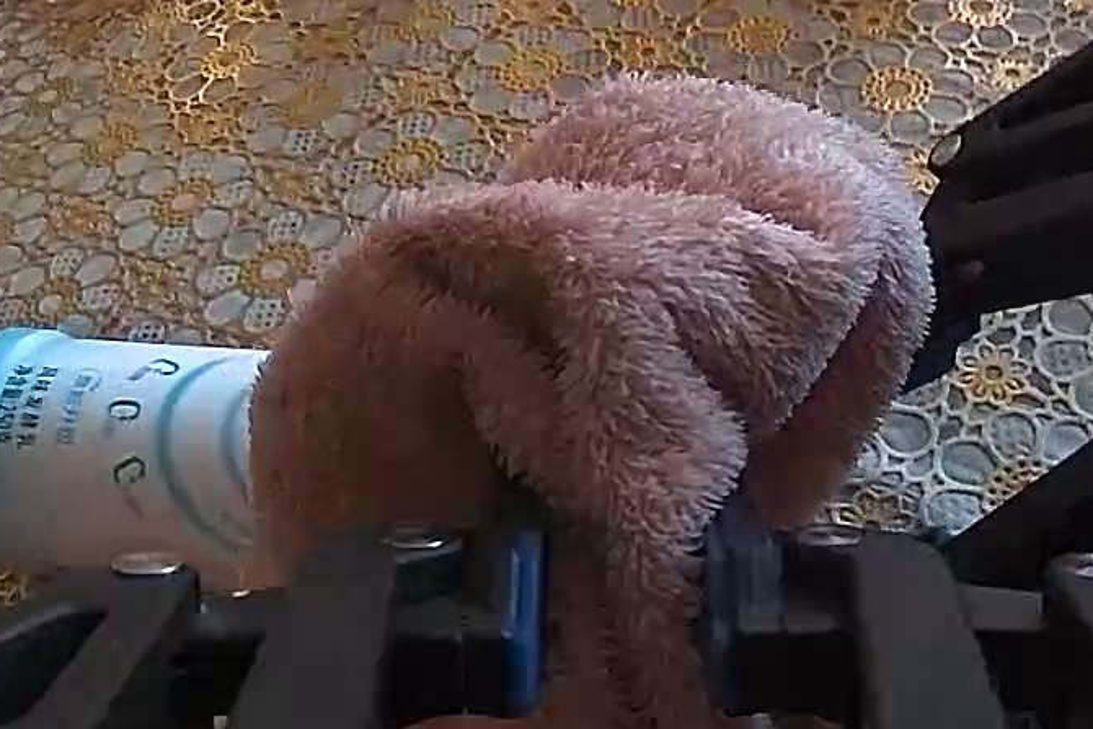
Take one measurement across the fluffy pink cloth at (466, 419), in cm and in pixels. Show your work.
Actual span ≈ 7.0 cm
Opposite edges: (262, 375), (828, 499)
Span in the image = √((828 - 262)² + (499 - 375)²) = 579 px
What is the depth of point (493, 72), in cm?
36.2
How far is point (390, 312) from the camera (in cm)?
13.7
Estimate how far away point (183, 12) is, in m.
0.414
